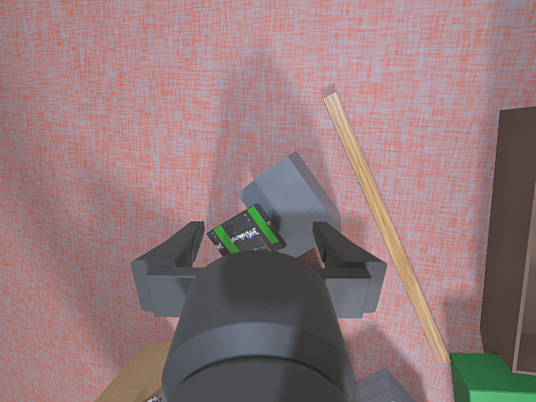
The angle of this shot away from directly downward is 19°.
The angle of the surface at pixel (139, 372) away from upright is 0°.
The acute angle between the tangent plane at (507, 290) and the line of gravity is 0°.
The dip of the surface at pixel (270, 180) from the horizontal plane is 0°.
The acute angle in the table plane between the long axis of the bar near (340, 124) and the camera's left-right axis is 64°.
